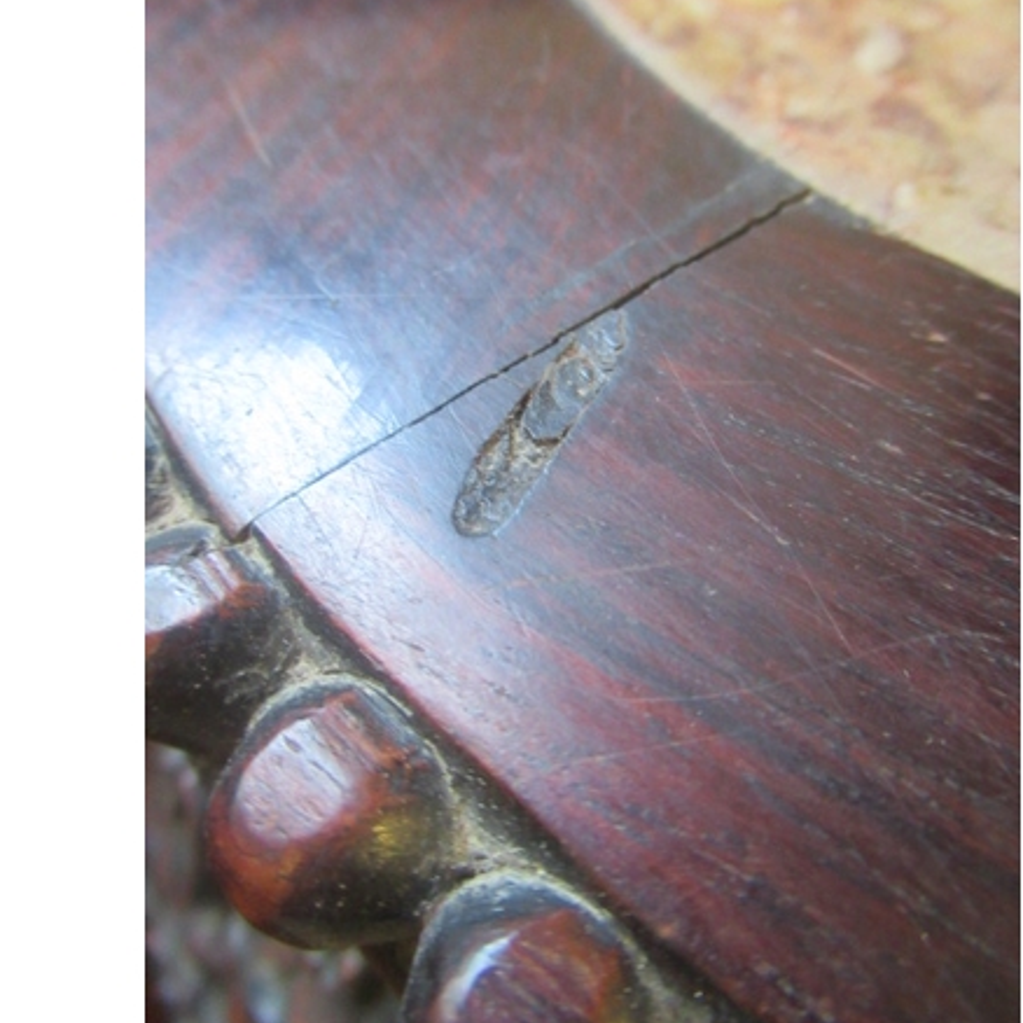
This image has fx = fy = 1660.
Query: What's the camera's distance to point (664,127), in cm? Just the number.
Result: 11
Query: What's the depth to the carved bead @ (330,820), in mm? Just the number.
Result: 87
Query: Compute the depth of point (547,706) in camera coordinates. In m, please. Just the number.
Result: 0.09
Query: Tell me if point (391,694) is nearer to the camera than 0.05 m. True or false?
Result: False
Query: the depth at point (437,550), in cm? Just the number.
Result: 9
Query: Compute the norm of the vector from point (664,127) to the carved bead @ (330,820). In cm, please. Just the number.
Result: 5
